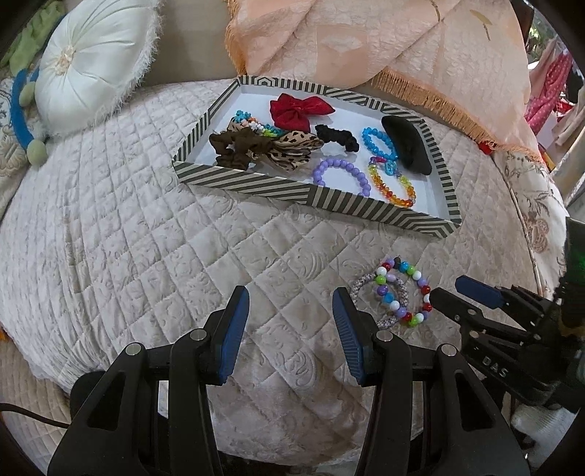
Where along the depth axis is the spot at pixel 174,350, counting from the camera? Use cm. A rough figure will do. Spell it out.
seven centimetres
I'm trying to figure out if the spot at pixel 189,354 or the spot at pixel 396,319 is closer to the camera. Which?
the spot at pixel 189,354
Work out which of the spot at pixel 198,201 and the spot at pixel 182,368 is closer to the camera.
the spot at pixel 182,368
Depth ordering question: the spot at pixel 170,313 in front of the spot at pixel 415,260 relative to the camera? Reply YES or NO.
YES
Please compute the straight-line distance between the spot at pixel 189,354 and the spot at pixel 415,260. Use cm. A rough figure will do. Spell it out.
twenty-three centimetres
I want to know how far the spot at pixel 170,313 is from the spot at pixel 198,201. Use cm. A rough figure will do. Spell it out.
twelve centimetres
